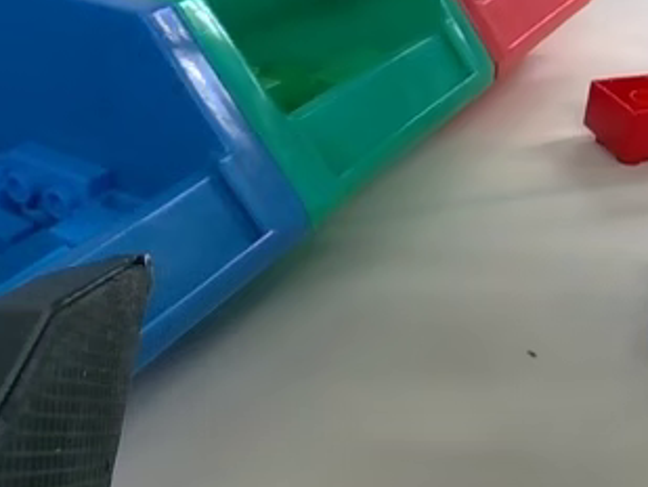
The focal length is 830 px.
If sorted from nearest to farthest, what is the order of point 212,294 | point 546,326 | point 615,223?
point 212,294 < point 546,326 < point 615,223

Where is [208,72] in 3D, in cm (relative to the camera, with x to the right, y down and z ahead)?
(-2.7, -4.1, 19.9)

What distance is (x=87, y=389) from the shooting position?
8.1 cm

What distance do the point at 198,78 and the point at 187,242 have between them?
0.04 m

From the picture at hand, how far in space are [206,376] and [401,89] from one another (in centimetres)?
10.9

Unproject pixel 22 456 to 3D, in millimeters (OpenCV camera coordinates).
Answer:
(-24, 17, 68)

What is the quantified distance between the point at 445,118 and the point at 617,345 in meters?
0.10

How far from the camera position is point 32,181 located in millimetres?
230

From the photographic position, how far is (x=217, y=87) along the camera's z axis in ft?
0.65

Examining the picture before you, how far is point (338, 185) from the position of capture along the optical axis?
0.22 metres

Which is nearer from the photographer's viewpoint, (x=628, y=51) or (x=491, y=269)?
(x=491, y=269)

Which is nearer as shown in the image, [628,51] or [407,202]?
[407,202]

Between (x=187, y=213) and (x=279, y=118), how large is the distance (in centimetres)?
4.0

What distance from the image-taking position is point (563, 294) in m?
0.23

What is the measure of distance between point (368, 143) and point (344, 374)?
69 mm

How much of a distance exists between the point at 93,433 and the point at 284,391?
12.0 centimetres

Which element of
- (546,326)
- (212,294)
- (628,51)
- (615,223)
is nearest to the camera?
(212,294)

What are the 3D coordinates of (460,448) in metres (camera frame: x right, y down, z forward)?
(0.031, 0.046, 0.184)

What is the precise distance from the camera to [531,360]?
8.17 inches

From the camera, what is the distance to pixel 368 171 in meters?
0.23

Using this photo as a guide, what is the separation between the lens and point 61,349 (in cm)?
7.6

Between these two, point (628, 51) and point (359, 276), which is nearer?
point (359, 276)

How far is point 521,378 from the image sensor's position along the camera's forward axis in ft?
0.67
